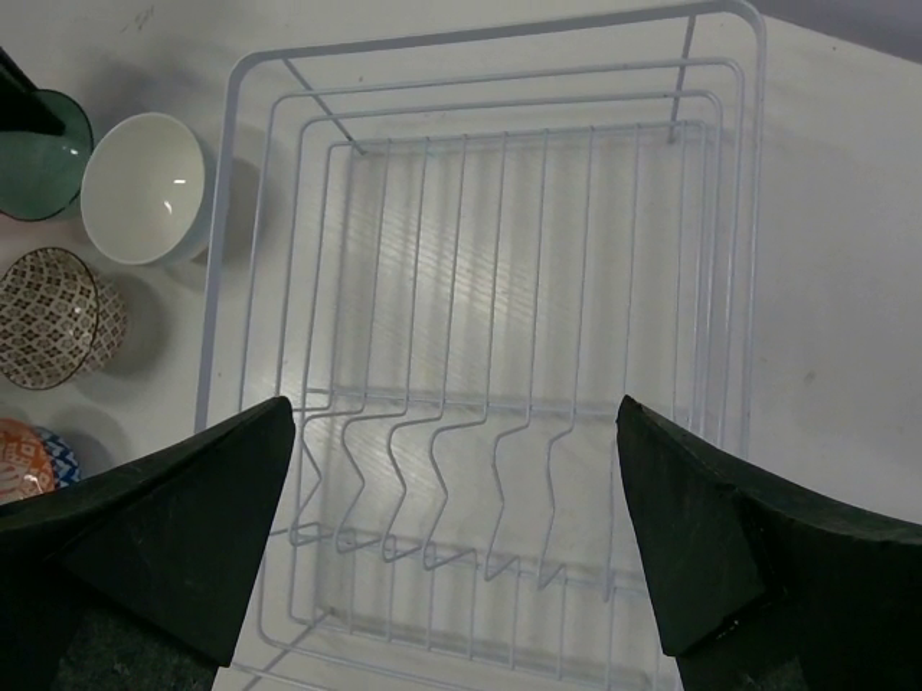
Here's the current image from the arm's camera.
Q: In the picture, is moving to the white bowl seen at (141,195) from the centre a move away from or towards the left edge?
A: towards
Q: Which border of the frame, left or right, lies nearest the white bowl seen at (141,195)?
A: left
